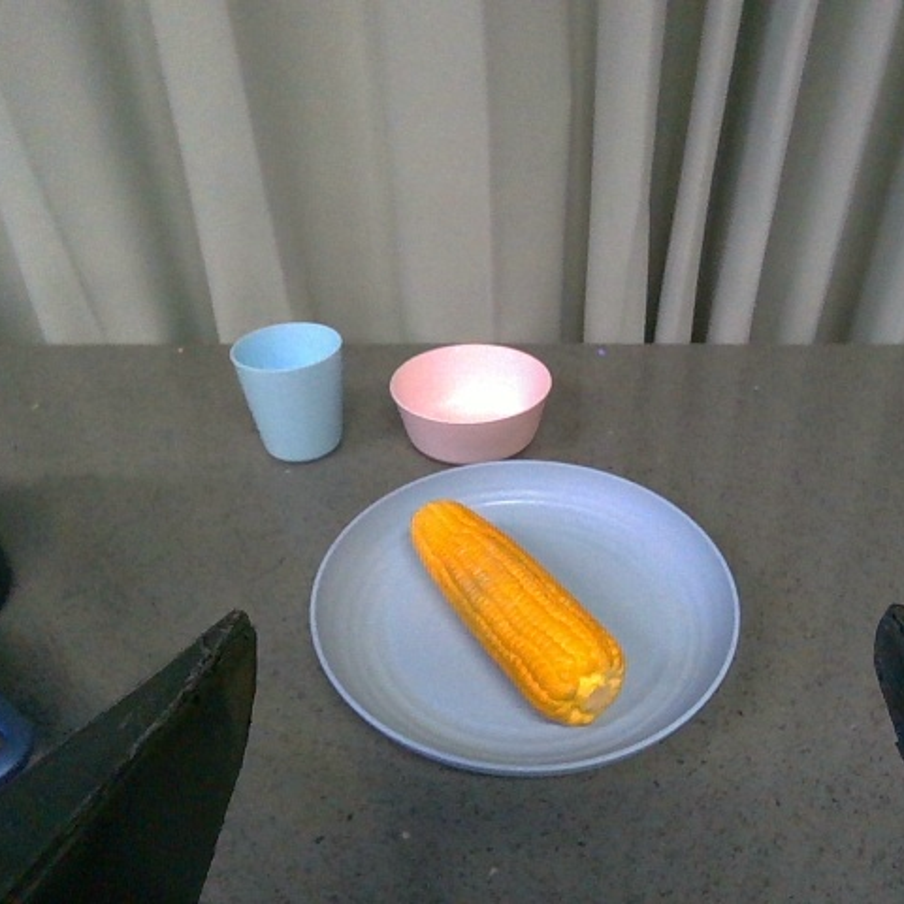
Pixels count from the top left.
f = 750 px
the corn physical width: 0.049 m
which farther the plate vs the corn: The plate
